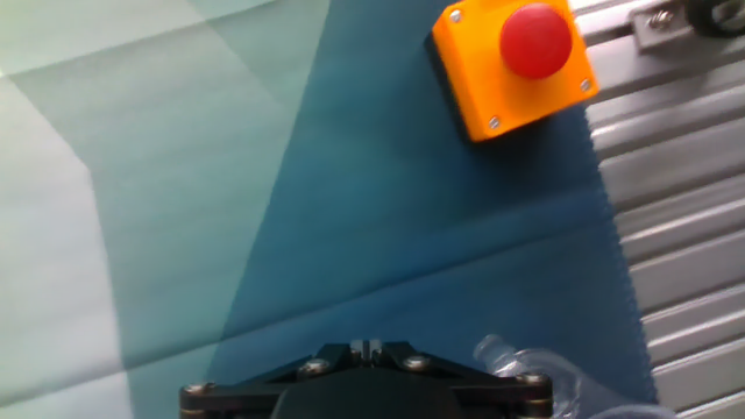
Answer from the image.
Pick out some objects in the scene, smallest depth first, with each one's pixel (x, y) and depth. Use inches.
- orange emergency stop button: [509, 64]; 11.2 in
- blue cloth: [380, 222]; 14.4 in
- metal bracket: [657, 25]; 14.6 in
- clear plastic bottle: [576, 396]; 14.9 in

